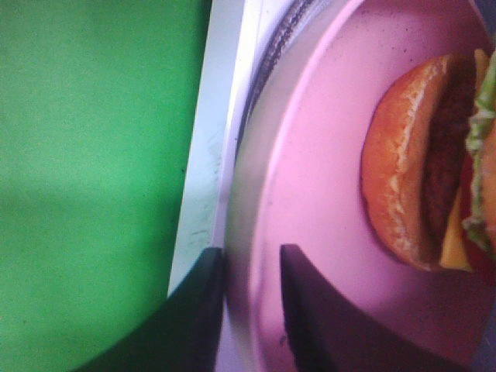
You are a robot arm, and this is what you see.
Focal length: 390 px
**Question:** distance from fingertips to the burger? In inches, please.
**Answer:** 4.5 inches

